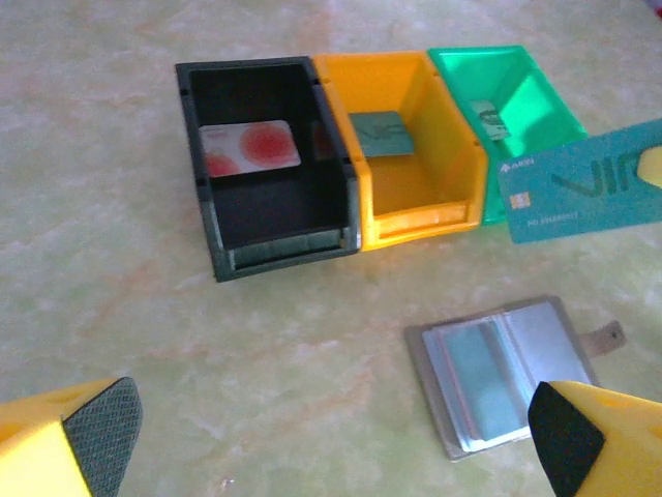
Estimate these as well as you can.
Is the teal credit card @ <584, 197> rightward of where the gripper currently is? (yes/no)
yes

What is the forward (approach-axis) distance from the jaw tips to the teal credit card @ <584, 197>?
I'd say 15.1 cm.

